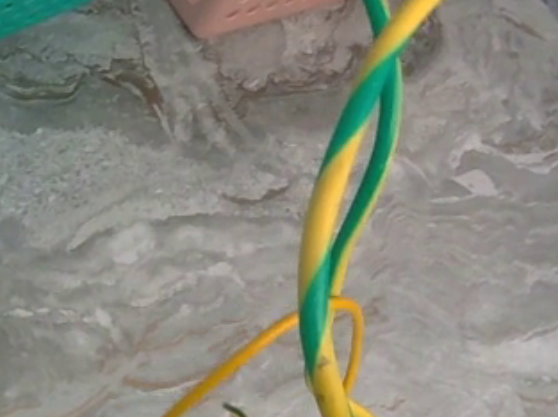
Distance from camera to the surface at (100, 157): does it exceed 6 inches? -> Yep.
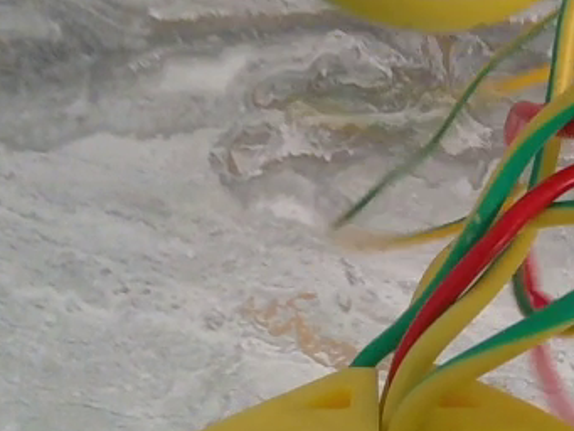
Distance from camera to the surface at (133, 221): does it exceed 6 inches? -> Yep.
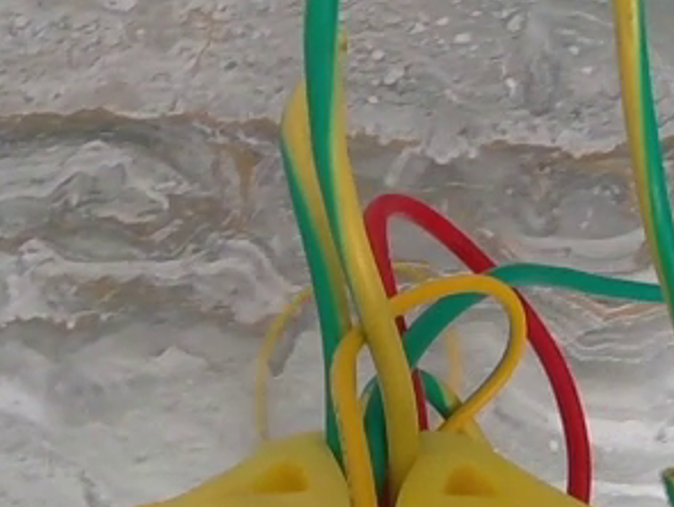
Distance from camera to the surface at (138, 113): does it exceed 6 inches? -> Yep.
